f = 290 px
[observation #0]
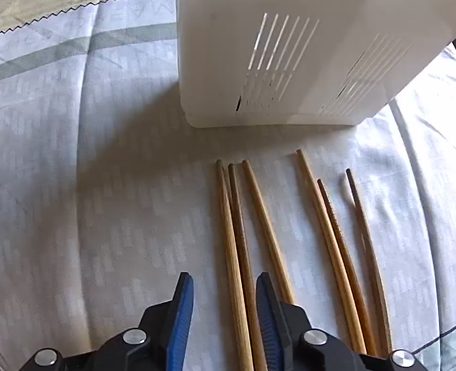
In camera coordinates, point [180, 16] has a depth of 10.1cm.
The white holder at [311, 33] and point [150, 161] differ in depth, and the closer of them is the white holder at [311, 33].
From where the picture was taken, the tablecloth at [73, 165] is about 16.9cm away.
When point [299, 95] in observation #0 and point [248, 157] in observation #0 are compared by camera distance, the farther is point [248, 157] in observation #0.
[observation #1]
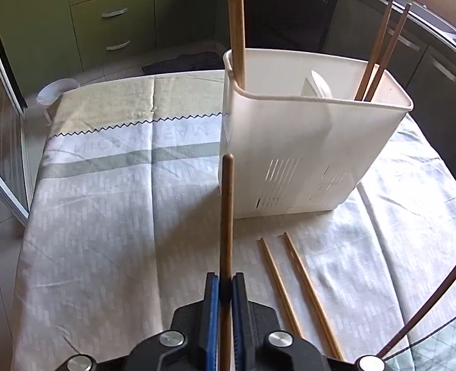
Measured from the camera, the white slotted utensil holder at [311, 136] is 20.8cm away.
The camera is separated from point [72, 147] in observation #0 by 17.2cm.
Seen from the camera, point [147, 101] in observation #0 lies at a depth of 19.0cm.
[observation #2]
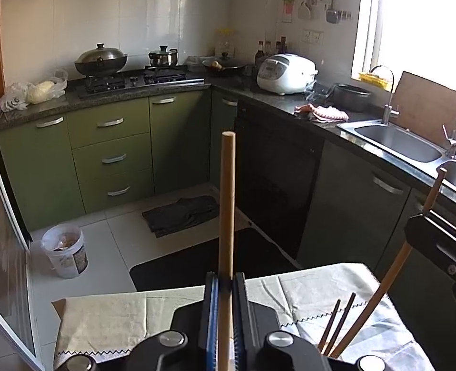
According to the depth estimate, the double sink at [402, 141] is 115.6cm from the camera.
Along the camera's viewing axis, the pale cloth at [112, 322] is 42.2cm out.
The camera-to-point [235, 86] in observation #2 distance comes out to 163.4cm.
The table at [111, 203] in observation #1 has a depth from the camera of 30.0cm.
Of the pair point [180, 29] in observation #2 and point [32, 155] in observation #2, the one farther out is point [180, 29] in observation #2.
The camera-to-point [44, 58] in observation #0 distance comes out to 19.5cm.
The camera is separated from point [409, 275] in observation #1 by 27.8cm.
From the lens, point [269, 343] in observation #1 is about 7.4cm away.
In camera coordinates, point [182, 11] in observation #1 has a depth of 156.6cm.
